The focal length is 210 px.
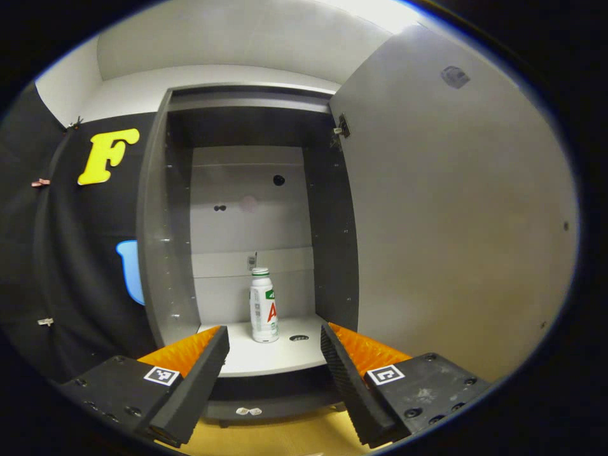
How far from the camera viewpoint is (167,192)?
315 mm

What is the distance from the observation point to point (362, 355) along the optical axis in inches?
3.78

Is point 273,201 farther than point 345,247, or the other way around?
point 273,201

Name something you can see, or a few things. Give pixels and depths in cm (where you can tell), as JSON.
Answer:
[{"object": "white shelf", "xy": [275, 355], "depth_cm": 33.3}, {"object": "cabinet", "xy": [157, 222], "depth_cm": 26.4}, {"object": "door", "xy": [453, 210]}]

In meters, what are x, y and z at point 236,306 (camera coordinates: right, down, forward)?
(-0.185, 0.256, 0.519)

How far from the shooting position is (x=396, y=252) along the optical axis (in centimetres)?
26.1

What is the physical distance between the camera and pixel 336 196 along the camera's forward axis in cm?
42.9

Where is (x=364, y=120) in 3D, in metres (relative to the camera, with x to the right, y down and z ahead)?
(0.109, -0.202, 0.288)

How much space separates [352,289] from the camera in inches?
14.92

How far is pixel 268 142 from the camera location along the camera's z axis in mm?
549

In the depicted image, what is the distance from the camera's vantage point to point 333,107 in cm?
36.5

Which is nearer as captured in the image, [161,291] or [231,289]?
[161,291]

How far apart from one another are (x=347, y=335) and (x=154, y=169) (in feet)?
1.15

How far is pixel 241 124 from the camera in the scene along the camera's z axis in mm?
401

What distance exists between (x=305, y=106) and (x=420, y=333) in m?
0.49

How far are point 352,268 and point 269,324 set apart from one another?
0.23 m

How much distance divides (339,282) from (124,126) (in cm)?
113.4

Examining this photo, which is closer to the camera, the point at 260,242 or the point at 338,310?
the point at 338,310
